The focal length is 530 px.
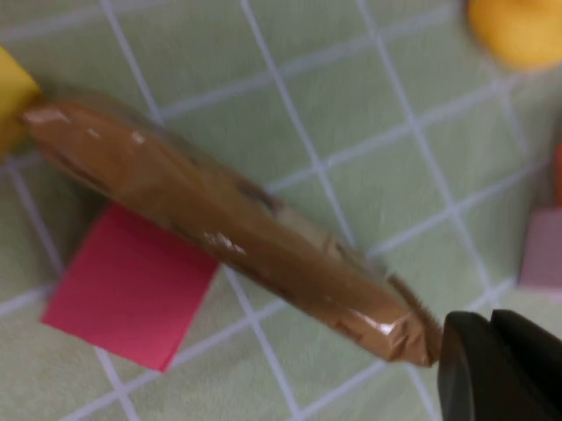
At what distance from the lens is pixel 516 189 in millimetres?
235

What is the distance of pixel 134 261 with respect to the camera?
5.47 inches

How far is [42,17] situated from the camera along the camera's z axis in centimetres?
17.5

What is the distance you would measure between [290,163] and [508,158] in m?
0.10

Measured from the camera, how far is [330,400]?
193 mm

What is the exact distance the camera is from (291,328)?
191 millimetres

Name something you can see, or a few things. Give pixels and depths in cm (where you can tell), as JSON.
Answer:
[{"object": "yellow block", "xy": [11, 97]}, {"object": "brown snack bar", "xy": [228, 228], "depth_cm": 13.6}, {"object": "flat red block", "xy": [132, 285], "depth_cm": 13.8}]

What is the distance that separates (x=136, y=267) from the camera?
139 mm

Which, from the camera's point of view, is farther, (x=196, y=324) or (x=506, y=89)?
(x=506, y=89)

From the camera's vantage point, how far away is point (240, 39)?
0.652ft

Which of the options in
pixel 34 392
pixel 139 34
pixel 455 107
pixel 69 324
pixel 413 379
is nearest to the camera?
pixel 69 324

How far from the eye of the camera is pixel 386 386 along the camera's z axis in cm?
20.2

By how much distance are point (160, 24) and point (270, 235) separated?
97mm

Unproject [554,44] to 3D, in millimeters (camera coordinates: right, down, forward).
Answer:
(117, -74, 226)

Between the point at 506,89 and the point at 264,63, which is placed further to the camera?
the point at 506,89

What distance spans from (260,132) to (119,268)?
0.08m

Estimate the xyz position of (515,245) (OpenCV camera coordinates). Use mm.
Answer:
(103, 12, 231)

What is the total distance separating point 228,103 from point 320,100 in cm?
3.7
